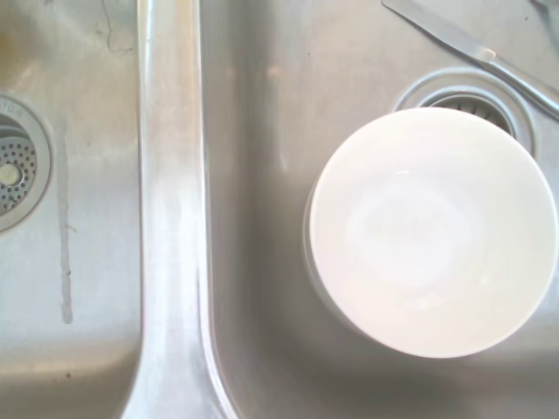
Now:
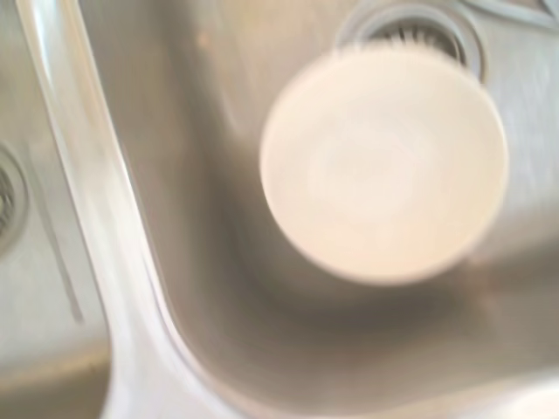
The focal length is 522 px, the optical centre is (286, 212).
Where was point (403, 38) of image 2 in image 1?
hidden
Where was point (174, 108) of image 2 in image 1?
[236, 125]
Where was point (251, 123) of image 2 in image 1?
[297, 160]
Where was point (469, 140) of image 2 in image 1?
[524, 225]
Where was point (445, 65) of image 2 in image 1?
[516, 147]
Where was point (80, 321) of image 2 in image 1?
[69, 320]
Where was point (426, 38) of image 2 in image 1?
hidden
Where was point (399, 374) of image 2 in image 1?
out of view
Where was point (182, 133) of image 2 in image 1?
[239, 150]
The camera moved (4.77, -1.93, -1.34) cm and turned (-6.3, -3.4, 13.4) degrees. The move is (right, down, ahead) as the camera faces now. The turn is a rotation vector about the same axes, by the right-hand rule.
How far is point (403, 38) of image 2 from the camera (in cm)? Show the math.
Match in image 1: hidden, so can't triangulate
Depth ~ 43.2 cm
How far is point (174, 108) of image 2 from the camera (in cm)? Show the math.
Match in image 1: (236, 125)
Lens distortion: small
Without the rotation = (236, 125) rotated by (6.3, 3.4, -13.4) degrees = (240, 77)
Parallax in x = 240 - 174 = 66 px
Pixels from centre = 240 - 286 = -46 px
Depth = (focal length * move right - pixels from centre * move ahead) / parallax = (522 * 4.77 - (-46) * (-1.34)) / 66 = (2489.94 - 61.64) / 66 = 2428.3 / 66 = 36.8 cm
